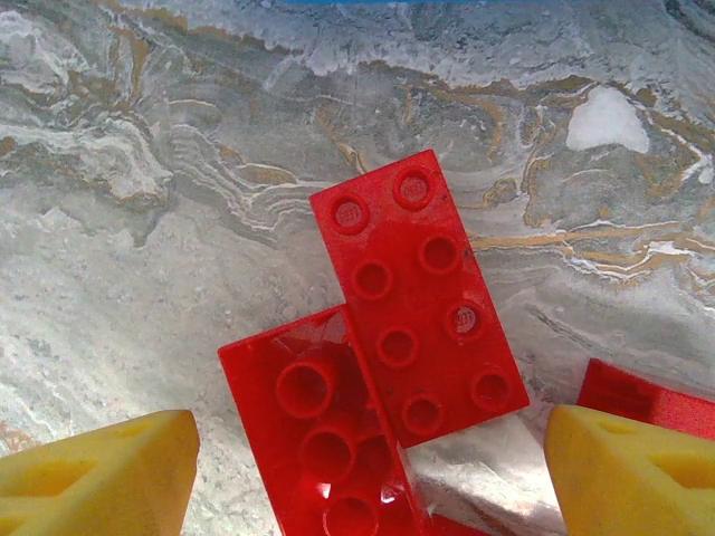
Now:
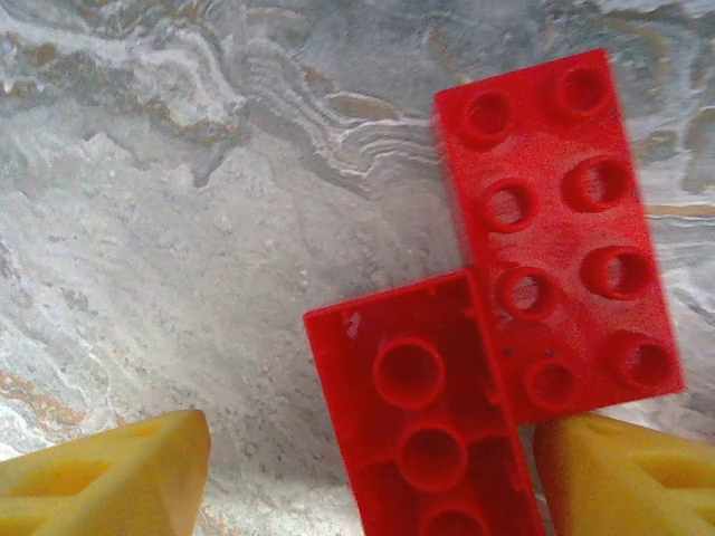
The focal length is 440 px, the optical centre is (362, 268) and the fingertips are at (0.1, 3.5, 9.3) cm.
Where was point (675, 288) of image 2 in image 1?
[525, 304]
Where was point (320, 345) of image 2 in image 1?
[232, 373]
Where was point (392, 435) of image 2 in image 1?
[297, 442]
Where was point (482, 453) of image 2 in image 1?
[370, 450]
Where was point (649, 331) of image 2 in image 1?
[493, 362]
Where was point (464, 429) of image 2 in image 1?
[351, 431]
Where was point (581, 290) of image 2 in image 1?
[435, 338]
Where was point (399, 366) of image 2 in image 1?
[297, 384]
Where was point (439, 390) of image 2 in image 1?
[329, 401]
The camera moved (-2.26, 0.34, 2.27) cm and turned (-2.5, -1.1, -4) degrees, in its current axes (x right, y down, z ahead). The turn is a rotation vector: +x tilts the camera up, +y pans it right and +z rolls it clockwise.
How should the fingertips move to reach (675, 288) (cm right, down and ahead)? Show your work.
In image 1: (525, 304)
Lens distortion: small
Corrected for the turn = (525, 304) rotated by (2.5, 1.1, 4) degrees = (532, 297)
Disparity in x = 532 - 675 = -143 px
Pixels from centre = 532 - 362 = 170 px
Depth = (focal length * move right - pixels from centre * move ahead) / disparity = (440 * (-2.26) - 170 * 2.27) / (-143) = (-994.4 - 385.9) / (-143) = -1380.3 / (-143) = 9.7 cm
Right of the camera = (x - centre x) * depth / focal length = (675 - 362) * 9.7 / 440 = 6.9 cm
Down from the camera = (y - centre y) * depth / focal length = (288 - 268) * 9.7 / 440 = 0.4 cm
From the fingertips = (right, down, depth) - fingertips = (6.9, 0.4, 9.7) - (0.1, 3.5, 9.3) = (6.8, -3.1, 0.4) cm
Between the fingers? no
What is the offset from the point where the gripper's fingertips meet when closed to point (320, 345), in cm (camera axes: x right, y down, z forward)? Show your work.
In image 1: (232, 373)
Lens distortion: small
Corrected for the turn = (232, 373) rotated by (2.5, 1.1, 4) degrees = (236, 344)
Disparity in x = 236 - 320 = -84 px
Pixels from centre = 236 - 362 = -126 px
Depth = (focal length * move right - pixels from centre * move ahead) / disparity = (440 * (-2.26) - (-126) * 2.27) / (-84) = (-994.4 - (-286.02)) / (-84) = -708.38 / (-84) = 8.4 cm
Right of the camera = (x - centre x) * depth / focal length = (320 - 362) * 8.4 / 440 = -0.8 cm
Down from the camera = (y - centre y) * depth / focal length = (345 - 268) * 8.4 / 440 = 1.5 cm
From the fingertips = (right, down, depth) - fingertips = (-0.8, 1.5, 8.4) - (0.1, 3.5, 9.3) = (-0.9, -2.0, -0.9) cm
Between the fingers? no
